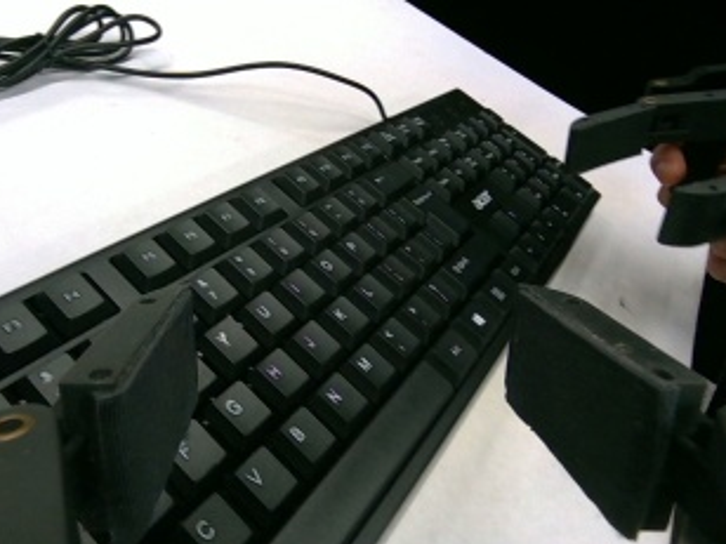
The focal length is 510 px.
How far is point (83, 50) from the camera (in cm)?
26.5
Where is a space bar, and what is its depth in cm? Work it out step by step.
Pixel: (312, 538)
Edges: (339, 459), (381, 493)
Apparent span = sqrt((381 - 339)**2 + (493 - 459)**2) = 54 px
Real span ~ 1.6 cm
Distance = focal length * real span / apparent span = 510 * 1.6 / 54 = 15.1 cm
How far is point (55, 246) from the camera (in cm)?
19.3
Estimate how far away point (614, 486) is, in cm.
7.3
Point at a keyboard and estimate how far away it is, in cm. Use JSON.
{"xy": [354, 262], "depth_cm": 21.2}
